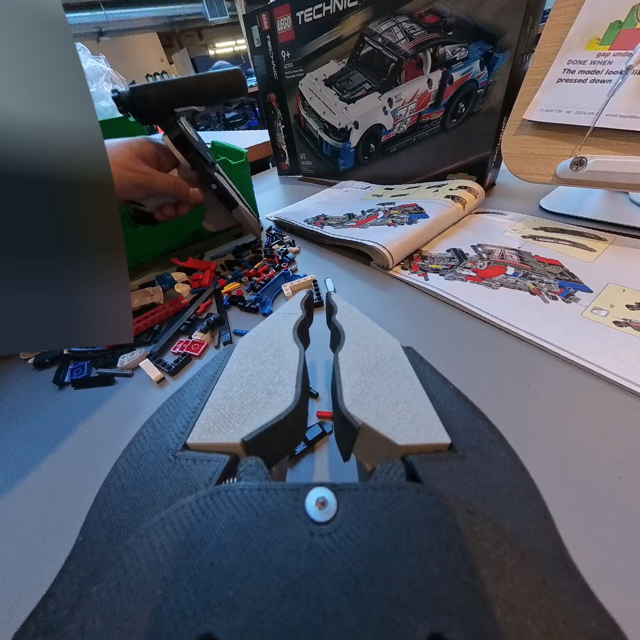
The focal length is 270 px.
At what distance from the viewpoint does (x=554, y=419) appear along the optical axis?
16.4cm

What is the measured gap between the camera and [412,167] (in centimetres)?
44.2

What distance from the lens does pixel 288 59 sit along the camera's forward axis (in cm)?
46.9

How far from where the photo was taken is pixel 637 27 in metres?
0.22

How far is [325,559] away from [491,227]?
374 mm

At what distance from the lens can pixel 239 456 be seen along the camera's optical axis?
0.06 meters

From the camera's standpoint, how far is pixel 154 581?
0.134 feet

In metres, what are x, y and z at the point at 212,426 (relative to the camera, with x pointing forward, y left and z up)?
(0.068, 0.027, -0.027)

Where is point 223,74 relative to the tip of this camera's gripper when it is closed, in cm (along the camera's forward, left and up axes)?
(11.3, 9.5, 22.9)

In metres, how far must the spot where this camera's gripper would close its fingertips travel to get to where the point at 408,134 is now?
0.41

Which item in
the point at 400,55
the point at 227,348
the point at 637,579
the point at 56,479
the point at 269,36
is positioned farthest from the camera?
the point at 269,36

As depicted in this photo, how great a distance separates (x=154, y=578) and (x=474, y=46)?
19.62 inches

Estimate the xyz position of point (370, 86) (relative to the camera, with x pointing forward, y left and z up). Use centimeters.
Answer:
(41.3, -7.8, 35.9)

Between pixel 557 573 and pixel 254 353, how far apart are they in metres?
0.08

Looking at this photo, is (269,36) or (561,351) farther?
(269,36)

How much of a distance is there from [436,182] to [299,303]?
375 millimetres

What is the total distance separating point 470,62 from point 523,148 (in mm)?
143

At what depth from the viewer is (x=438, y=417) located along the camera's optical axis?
0.07 meters

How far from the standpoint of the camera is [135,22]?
16.282ft

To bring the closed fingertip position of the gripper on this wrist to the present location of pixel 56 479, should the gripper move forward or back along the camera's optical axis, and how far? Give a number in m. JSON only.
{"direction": "forward", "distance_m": 0.034}

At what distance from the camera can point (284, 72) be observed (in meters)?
0.49

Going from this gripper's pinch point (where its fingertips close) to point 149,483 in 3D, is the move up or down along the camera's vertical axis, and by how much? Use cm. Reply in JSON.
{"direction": "down", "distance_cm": 4.8}

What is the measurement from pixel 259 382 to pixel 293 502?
0.04 metres

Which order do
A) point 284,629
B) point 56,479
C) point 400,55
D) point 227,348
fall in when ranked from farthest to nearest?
point 400,55 > point 56,479 > point 227,348 > point 284,629

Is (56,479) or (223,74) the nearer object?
(56,479)

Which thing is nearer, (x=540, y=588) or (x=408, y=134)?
(x=540, y=588)

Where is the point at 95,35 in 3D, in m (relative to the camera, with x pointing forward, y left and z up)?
(4.779, 3.990, 5.064)
